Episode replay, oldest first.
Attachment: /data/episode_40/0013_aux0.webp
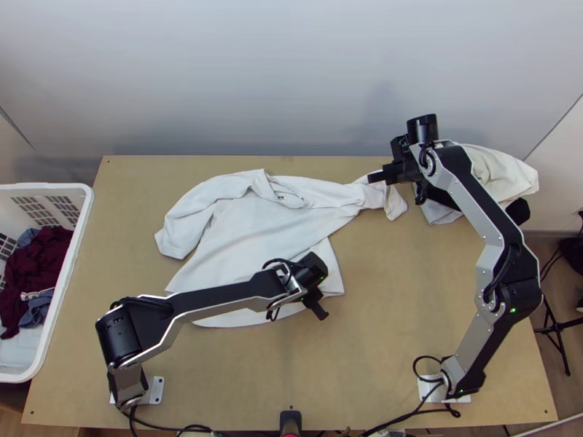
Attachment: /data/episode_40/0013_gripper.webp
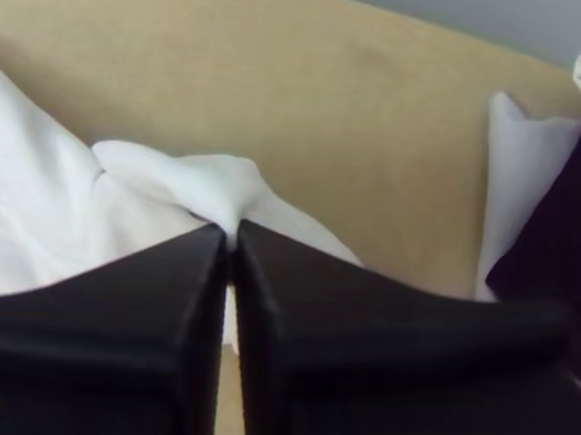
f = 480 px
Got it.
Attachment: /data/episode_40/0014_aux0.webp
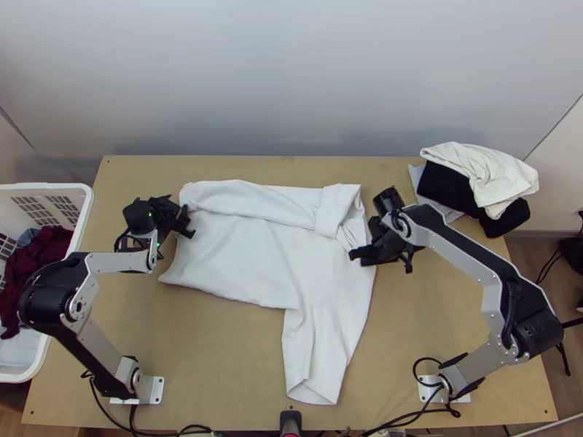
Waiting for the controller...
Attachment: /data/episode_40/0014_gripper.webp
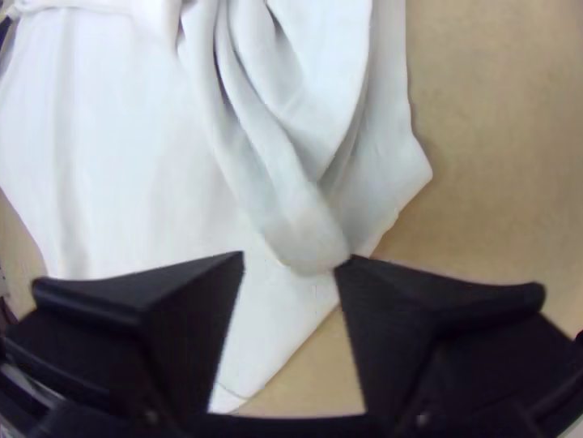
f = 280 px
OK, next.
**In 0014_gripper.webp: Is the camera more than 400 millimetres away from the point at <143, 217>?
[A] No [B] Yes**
[A] No

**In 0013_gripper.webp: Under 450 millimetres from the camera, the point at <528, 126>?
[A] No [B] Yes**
[B] Yes

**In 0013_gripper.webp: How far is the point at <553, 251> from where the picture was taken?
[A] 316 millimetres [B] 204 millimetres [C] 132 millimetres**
[B] 204 millimetres

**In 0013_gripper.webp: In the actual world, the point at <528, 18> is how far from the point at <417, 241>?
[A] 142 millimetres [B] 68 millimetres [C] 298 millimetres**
[C] 298 millimetres

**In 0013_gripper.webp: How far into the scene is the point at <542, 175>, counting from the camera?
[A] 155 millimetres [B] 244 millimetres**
[B] 244 millimetres

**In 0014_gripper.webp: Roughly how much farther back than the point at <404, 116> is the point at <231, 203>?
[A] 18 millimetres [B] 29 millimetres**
[B] 29 millimetres

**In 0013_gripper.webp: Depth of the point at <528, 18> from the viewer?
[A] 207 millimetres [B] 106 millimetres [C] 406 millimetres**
[C] 406 millimetres

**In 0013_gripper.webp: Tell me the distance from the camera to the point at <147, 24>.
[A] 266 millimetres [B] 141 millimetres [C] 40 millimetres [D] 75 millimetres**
[A] 266 millimetres

